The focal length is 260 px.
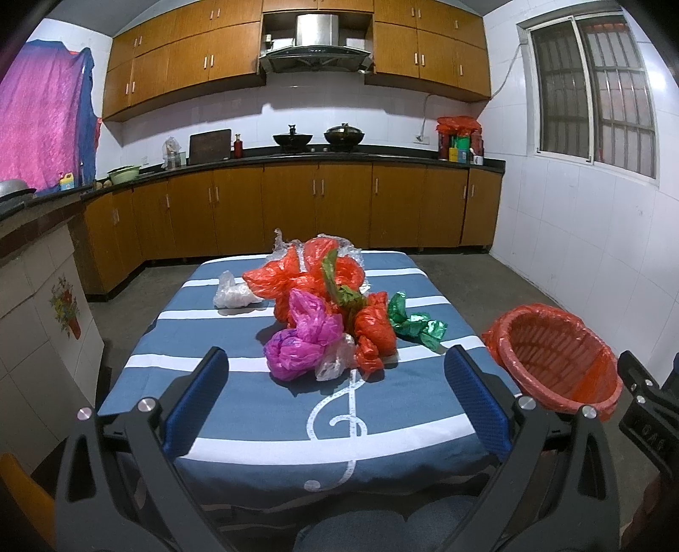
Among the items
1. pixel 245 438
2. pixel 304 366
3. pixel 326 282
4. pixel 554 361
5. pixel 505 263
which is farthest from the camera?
pixel 505 263

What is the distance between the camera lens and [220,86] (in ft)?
5.184

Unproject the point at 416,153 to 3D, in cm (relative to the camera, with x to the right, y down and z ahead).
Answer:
(71.5, -114.8, 213.5)

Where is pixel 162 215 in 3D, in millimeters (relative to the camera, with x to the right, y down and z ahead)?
(-1355, -485, 1635)

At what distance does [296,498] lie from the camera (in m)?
0.177

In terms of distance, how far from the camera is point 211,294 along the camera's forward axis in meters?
0.490

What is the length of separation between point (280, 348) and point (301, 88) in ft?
7.575

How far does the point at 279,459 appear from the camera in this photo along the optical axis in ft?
0.650

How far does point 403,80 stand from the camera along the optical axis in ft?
5.403

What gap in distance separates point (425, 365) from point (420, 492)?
169mm

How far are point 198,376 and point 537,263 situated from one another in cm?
206.4

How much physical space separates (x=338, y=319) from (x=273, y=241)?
1.645m

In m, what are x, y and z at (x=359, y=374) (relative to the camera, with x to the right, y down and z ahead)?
(0.026, 0.120, 0.307)

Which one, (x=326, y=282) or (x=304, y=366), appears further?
(x=326, y=282)

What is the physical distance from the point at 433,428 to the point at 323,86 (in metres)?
2.431

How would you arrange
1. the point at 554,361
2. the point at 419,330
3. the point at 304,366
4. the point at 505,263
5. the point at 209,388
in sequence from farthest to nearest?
1. the point at 505,263
2. the point at 554,361
3. the point at 419,330
4. the point at 304,366
5. the point at 209,388

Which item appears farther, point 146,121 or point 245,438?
point 146,121

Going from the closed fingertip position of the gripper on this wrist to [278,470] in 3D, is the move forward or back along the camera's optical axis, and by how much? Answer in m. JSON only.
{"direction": "forward", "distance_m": 0.057}

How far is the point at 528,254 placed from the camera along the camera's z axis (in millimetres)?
1579

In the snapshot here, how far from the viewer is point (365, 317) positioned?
12.90 inches

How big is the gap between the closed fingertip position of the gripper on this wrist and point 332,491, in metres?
0.170

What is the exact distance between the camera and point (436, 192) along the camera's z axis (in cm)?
179.8

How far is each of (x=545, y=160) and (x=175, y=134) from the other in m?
3.086

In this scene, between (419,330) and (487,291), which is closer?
(419,330)

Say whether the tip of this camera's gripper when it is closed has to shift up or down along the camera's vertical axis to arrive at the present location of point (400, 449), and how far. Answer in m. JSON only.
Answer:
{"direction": "down", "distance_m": 0.132}

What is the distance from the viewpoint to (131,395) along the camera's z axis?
23.5 centimetres

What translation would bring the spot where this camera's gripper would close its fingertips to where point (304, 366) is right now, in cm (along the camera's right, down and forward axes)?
(-3.7, 6.3, 14.5)
